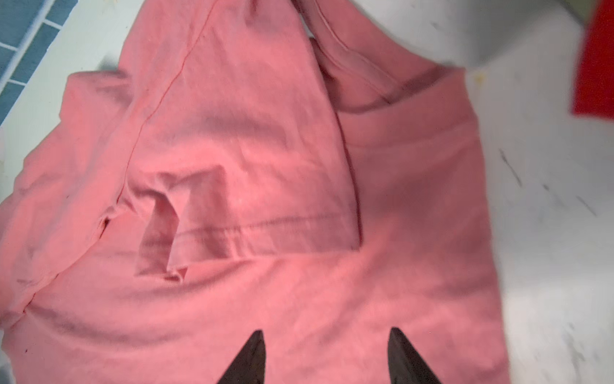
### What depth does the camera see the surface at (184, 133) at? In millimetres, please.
190

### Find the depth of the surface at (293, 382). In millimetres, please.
161

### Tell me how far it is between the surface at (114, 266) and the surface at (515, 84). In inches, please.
13.6

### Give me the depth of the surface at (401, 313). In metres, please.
0.131

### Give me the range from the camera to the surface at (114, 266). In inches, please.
10.1

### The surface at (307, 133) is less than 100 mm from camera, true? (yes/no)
no

